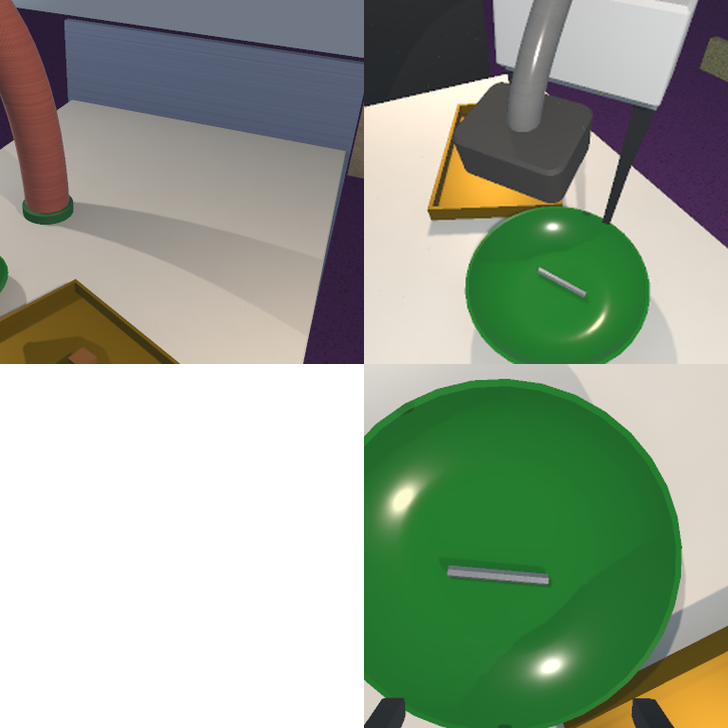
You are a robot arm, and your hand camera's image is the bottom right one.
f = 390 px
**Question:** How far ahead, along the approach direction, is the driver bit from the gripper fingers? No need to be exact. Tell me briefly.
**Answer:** Approx. 10 cm.

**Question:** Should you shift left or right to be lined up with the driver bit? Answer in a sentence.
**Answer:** Pretty sure it's left.

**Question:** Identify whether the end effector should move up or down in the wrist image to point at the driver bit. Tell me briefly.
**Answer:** Up, in its own frame.

